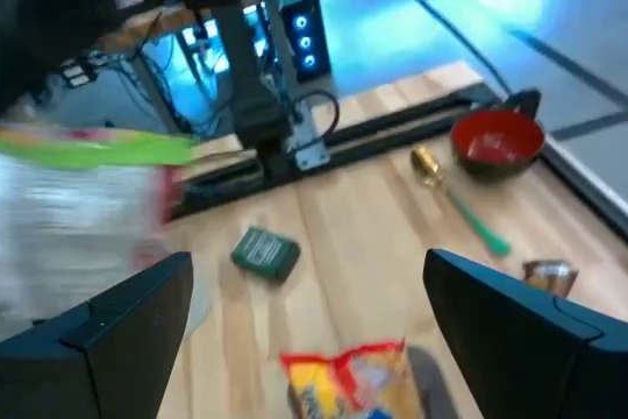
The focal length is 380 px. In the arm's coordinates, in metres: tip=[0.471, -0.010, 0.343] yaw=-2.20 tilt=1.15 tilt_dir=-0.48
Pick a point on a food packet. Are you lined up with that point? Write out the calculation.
Food packet: at (351, 385)
Where the gripper would land if it went straight down: below the picture
Offset right in the picture ≈ -0.026 m
Offset up in the picture ≈ 0.051 m
Picture right, in the arm's axes = (cos(yaw), sin(yaw)) = (cos(-2.20), sin(-2.20)) = (-0.589, -0.808)
Picture up, in the arm's axes = (-sin(yaw), cos(yaw)) = (0.808, -0.589)
Move = offset right × picture right + offset up × picture up = -0.026 × (-0.589, -0.808) + 0.051 × (0.808, -0.589) = (0.057, -0.009) m
Target = tip + move = (0.471, -0.010) + (0.057, -0.009) = (0.528, -0.019) m
Distance to move = √(0.057² + (-0.009)²) = 0.058 m
Lined up (within 0.02 m)? 0.058 ≥ 0.02, so no
